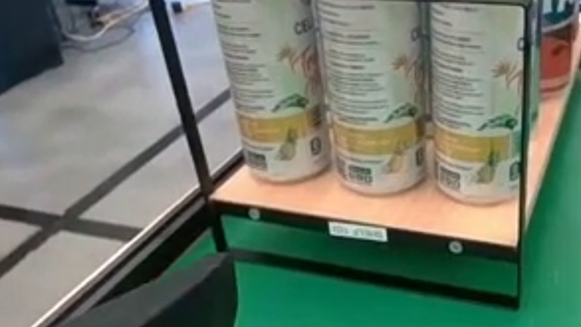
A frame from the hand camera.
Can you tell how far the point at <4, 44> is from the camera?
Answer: ~2926 mm
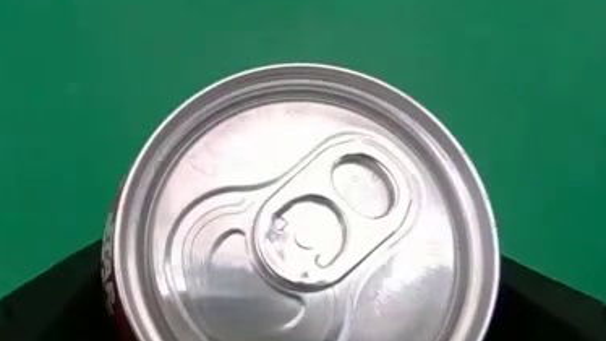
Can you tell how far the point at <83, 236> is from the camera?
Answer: ~228 mm
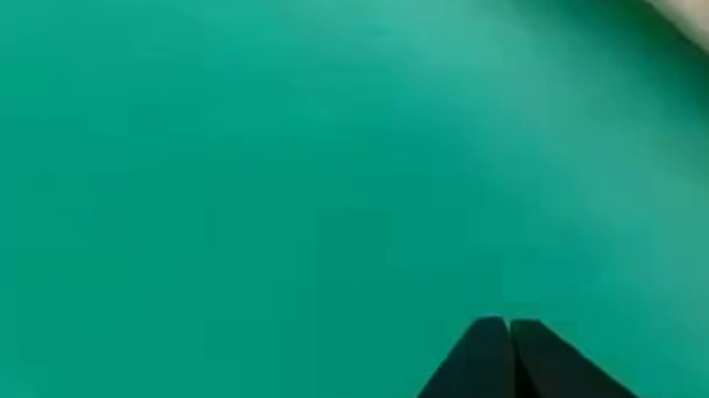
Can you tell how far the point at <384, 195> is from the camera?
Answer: ~244 mm
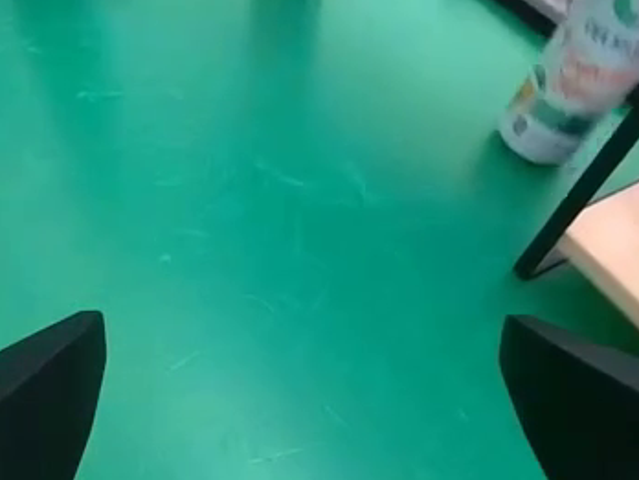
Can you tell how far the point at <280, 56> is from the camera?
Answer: ~453 mm
